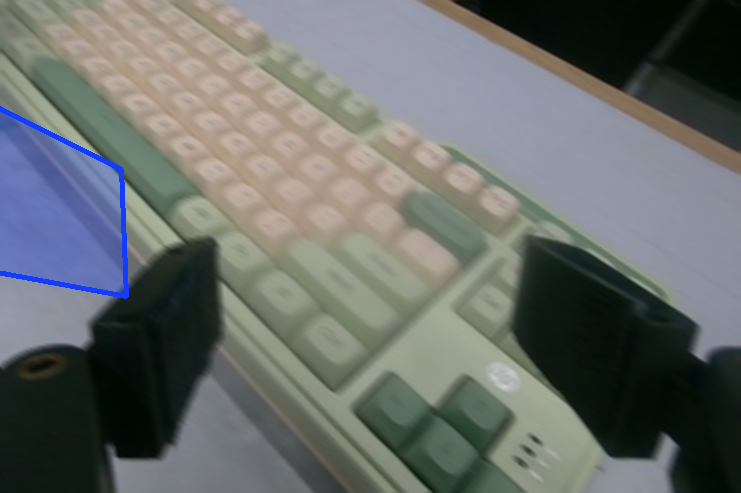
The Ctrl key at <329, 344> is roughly 23 mm across.
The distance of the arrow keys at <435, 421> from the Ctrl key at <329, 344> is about 41 mm.
